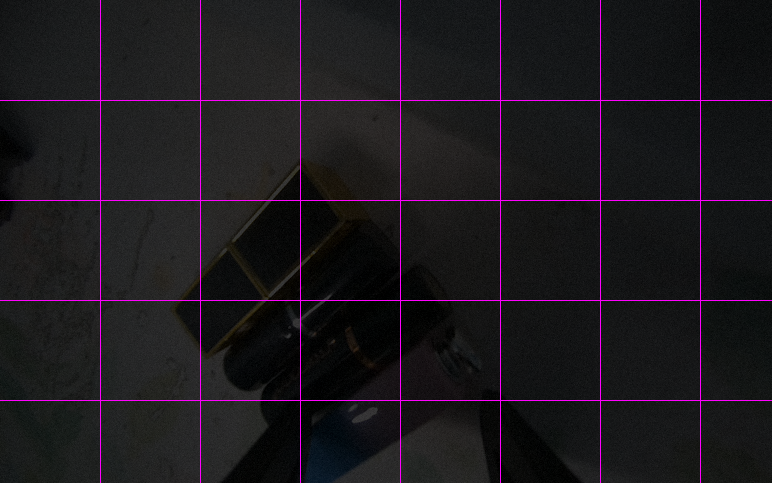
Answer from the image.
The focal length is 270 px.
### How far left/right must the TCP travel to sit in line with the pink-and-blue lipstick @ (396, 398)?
My estimate is 0.2 cm to the right.

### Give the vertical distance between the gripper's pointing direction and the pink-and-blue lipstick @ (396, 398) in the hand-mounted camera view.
About 0.7 cm up.

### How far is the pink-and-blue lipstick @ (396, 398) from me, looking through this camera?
Estimated at 9.0 cm.

